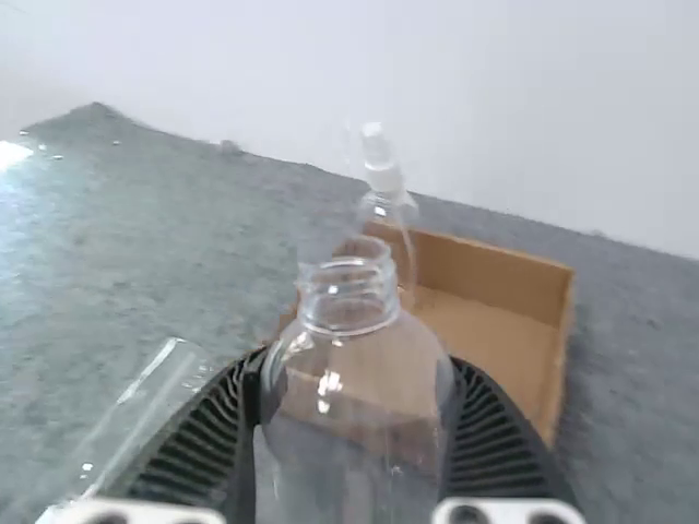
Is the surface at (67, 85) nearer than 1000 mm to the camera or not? yes
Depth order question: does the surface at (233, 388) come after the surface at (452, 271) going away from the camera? no
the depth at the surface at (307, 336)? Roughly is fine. 115 mm from the camera.
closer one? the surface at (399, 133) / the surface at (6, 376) Should be the surface at (6, 376).
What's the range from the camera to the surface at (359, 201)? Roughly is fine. Depth: 487 mm.
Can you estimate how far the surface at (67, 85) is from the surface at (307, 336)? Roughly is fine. Close to 721 mm.
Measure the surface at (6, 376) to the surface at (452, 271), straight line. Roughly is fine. Roughly 316 mm in a straight line.
